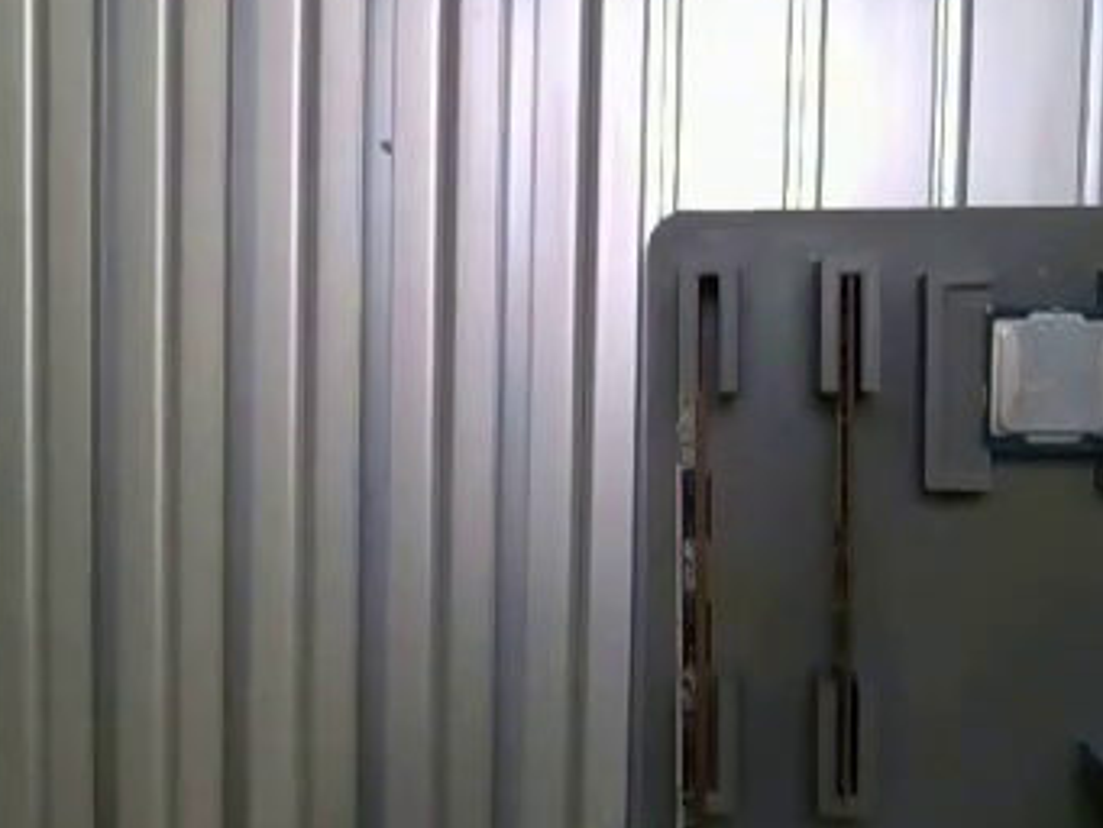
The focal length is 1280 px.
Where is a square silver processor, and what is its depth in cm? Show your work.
Location: (1056, 363)
Endpoints: (1056, 312), (1056, 444)
Apparent size = 444 - 312 = 132 px
Physical size ≈ 3.4 cm
Distance = focal length * physical size / apparent size = 1280 * 3.4 / 132 = 33.0 cm
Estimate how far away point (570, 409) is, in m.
0.356
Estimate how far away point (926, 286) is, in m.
0.330
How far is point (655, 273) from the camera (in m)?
0.346
